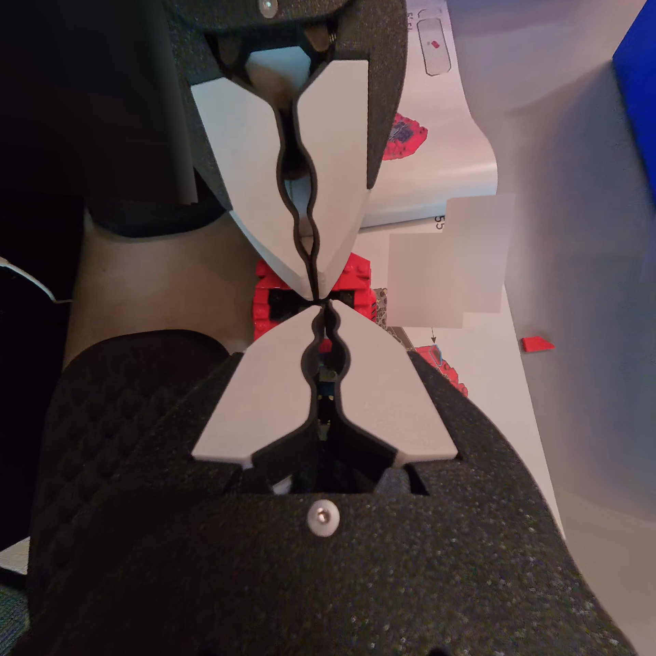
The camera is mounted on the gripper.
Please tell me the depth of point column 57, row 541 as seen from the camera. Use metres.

Around 0.156 m

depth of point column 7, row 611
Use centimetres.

Around 21.2 cm

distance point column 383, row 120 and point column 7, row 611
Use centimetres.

Around 41.4 cm

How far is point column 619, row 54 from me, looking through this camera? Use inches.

Around 6.8 in

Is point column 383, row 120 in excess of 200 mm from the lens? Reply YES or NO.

NO

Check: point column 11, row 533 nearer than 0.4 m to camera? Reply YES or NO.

YES

